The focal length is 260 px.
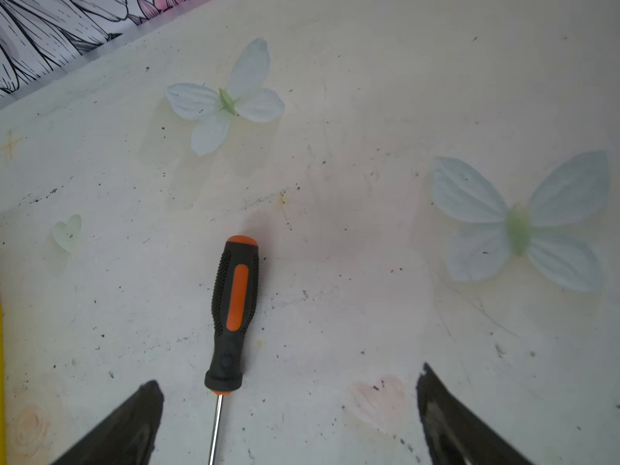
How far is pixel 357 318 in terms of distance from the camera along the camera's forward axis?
179 millimetres

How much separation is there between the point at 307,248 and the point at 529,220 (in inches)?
5.71

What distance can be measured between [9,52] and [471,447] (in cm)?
48.9

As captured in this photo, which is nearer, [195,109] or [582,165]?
[582,165]

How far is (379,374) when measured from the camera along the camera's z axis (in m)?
0.170

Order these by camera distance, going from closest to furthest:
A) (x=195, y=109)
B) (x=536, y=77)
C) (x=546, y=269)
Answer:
(x=546, y=269)
(x=536, y=77)
(x=195, y=109)

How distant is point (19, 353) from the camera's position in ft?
0.678

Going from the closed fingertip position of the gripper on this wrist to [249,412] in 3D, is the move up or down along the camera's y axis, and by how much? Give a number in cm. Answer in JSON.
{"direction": "down", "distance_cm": 6.4}

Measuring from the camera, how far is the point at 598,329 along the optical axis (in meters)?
0.162

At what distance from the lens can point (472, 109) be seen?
201mm

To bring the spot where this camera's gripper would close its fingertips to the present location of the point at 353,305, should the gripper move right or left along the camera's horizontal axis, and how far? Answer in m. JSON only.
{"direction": "right", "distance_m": 0.038}

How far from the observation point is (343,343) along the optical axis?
0.581 feet

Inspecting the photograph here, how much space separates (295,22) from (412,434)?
1.022ft

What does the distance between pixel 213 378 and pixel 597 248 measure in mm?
248

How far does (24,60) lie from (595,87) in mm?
533

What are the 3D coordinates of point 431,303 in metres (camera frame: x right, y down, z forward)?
(0.079, 0.044, 0.176)

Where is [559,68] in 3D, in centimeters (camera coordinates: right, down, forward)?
(17.0, -10.5, 19.9)

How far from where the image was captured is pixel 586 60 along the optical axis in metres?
0.198

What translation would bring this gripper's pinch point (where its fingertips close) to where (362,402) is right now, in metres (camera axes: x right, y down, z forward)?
(0.042, 0.049, 0.076)

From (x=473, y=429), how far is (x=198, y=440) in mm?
187

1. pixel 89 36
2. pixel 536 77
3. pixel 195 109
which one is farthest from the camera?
pixel 89 36

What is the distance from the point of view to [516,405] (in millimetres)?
158

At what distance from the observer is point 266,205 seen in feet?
0.677

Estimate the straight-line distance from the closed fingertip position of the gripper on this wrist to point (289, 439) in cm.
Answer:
10.8

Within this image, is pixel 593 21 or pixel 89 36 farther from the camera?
pixel 89 36

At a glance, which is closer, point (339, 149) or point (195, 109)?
point (339, 149)

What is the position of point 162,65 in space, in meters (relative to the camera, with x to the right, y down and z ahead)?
(-0.145, -0.153, 0.252)
